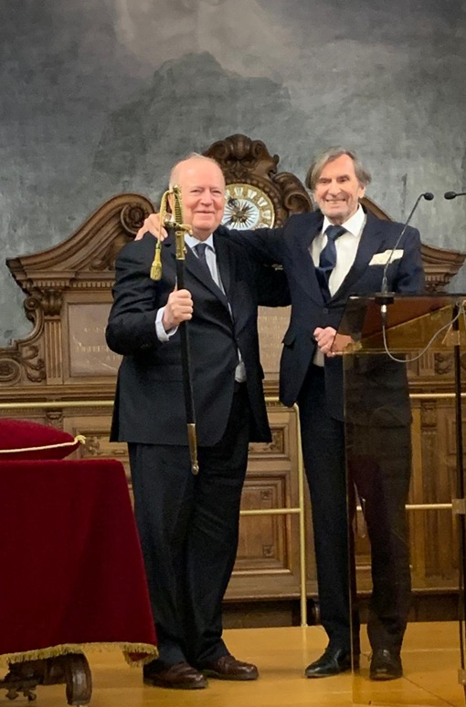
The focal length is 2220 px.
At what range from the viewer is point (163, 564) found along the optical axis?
608 cm

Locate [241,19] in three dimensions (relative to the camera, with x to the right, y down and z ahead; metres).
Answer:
(0.06, -2.28, 15.10)

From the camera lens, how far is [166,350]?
614 cm

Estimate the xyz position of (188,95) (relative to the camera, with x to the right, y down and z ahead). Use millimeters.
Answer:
(-300, -1748, 14986)

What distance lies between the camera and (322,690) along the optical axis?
5.70m

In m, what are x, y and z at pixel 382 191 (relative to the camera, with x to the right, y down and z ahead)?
(1.02, -1.11, 15.13)

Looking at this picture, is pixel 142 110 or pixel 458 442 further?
pixel 142 110

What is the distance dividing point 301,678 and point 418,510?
115 centimetres

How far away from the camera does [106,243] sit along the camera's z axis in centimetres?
1369

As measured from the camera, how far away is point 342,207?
6308 millimetres

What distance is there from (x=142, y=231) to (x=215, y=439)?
2.52ft

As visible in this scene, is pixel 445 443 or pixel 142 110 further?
pixel 142 110

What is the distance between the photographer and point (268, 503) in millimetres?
13551

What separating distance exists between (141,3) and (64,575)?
34.0ft

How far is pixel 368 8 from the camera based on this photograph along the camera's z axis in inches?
600

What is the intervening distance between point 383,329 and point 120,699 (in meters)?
1.32

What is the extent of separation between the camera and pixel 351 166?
20.7ft

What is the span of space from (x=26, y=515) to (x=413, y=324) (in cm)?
96

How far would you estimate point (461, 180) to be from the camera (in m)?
15.2

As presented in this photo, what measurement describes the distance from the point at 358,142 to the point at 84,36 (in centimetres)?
199

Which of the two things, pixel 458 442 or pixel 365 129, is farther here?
pixel 365 129
